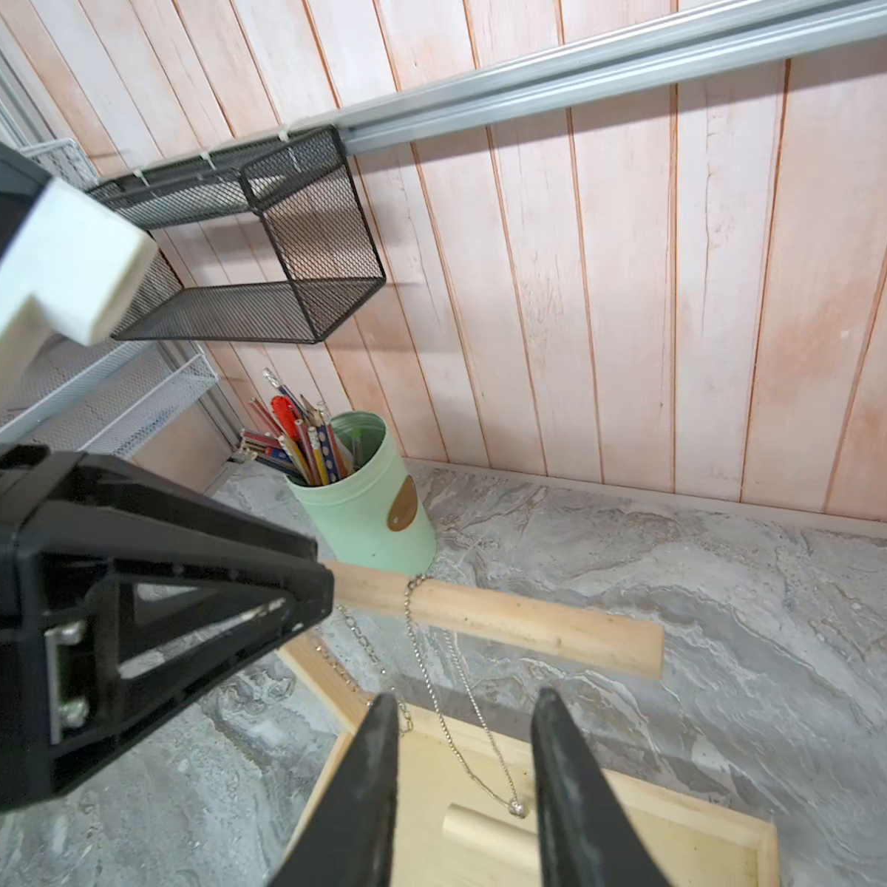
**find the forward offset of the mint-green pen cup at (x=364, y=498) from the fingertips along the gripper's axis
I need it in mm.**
317 millimetres

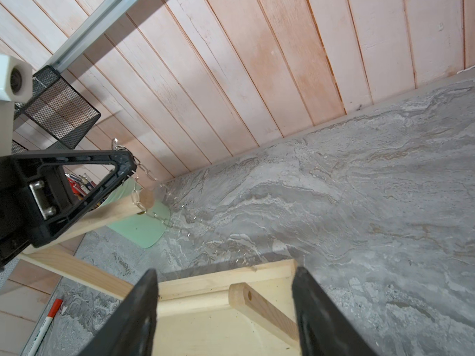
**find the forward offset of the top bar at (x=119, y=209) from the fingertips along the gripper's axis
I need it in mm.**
110 millimetres

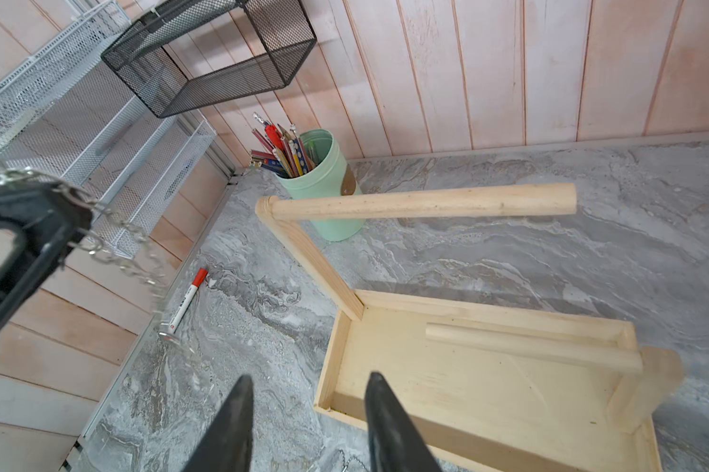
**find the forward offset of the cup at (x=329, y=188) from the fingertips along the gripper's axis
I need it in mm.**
386 millimetres

